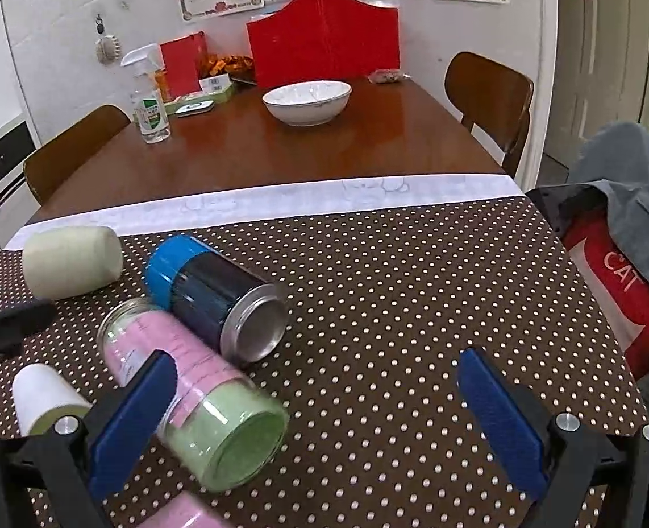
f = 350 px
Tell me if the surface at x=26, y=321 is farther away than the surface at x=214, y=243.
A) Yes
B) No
B
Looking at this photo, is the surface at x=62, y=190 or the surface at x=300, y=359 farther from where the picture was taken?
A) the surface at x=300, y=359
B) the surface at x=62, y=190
B
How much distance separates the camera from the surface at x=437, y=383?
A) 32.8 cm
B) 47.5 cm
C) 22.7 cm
C
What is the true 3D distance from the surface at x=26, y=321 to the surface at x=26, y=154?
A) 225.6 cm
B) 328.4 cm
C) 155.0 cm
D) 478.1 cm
C
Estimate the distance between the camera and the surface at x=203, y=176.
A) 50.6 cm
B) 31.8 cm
A
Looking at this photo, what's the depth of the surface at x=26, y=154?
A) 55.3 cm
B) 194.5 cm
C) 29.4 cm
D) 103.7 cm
D
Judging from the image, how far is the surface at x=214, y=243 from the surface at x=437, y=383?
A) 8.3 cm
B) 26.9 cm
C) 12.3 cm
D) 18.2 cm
B
